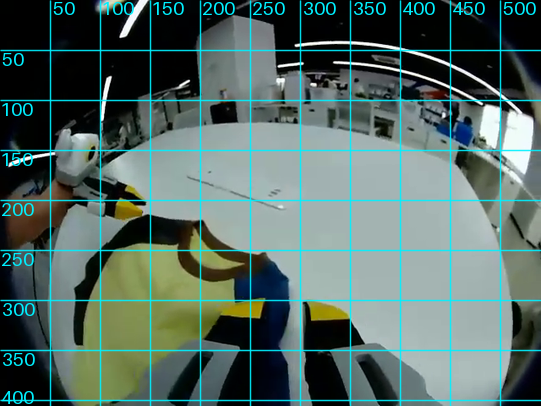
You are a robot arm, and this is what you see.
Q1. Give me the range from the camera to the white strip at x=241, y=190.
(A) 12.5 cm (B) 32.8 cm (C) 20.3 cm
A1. B

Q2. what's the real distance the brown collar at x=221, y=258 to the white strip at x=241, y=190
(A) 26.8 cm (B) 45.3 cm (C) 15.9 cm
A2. C

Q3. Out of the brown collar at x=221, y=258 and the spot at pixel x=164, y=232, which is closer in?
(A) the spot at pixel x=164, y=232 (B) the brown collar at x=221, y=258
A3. B

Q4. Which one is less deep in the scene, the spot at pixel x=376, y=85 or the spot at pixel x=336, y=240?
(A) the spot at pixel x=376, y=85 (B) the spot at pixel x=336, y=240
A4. B

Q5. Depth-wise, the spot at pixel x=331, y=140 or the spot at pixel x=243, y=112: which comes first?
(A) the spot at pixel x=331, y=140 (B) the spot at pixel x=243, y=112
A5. A

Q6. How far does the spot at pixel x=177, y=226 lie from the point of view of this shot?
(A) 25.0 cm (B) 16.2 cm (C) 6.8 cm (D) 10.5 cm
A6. A

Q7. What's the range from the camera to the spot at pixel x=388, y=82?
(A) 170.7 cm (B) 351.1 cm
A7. B

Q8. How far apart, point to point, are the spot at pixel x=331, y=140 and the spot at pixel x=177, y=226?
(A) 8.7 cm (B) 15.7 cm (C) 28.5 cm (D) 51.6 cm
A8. D

